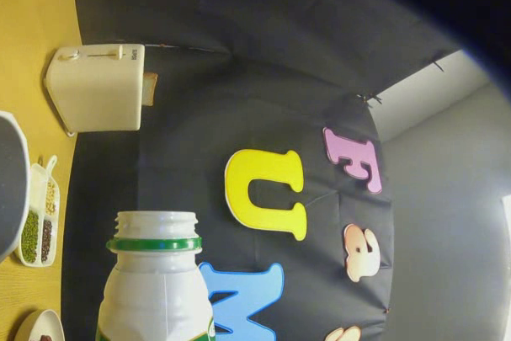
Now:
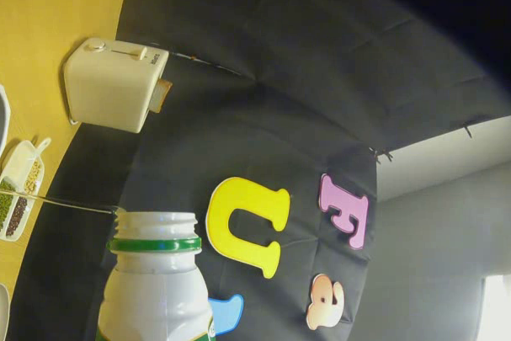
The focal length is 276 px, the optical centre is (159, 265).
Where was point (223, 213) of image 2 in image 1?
[240, 187]
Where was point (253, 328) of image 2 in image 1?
[299, 292]
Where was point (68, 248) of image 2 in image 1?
[102, 257]
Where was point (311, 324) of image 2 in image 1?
[353, 276]
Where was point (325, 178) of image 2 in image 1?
[326, 131]
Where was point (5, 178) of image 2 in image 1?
[24, 204]
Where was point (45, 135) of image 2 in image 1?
[49, 154]
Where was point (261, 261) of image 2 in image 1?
[289, 225]
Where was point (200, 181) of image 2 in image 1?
[210, 162]
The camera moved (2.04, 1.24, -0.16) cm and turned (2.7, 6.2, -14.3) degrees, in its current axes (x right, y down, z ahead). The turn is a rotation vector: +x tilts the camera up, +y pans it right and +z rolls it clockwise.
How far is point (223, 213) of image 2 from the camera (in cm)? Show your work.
Match in image 1: (240, 187)
Lens distortion: too large to triangulate
Depth ≈ 80.1 cm
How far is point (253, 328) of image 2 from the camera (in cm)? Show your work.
Match in image 1: (299, 292)
Lens distortion: too large to triangulate
Depth ≈ 81.0 cm
